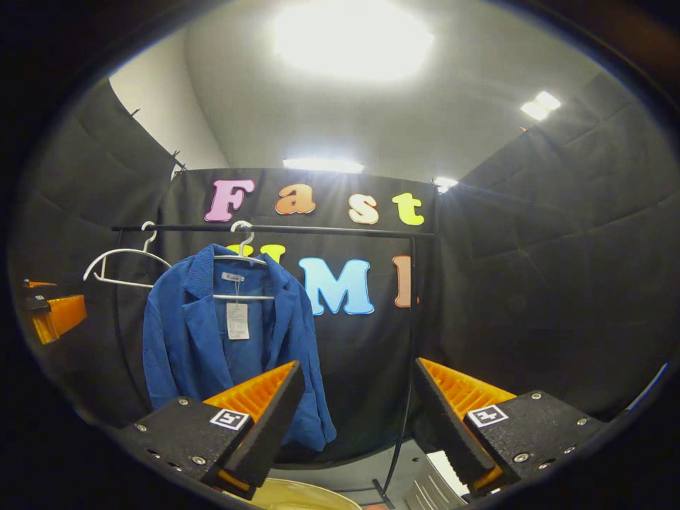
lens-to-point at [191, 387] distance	29.9 centimetres
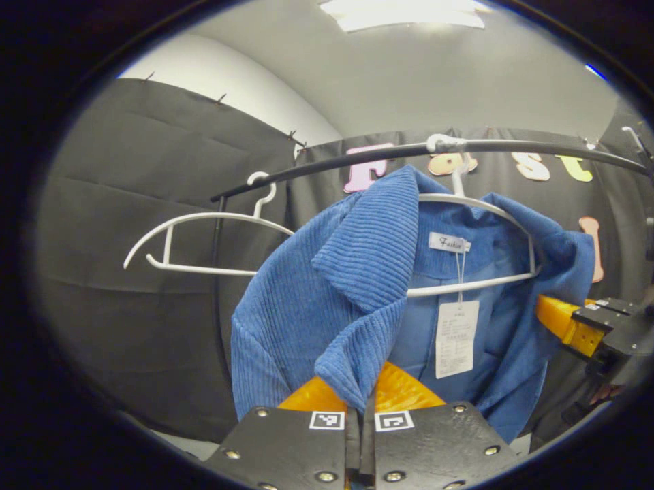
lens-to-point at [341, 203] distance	16.7 centimetres
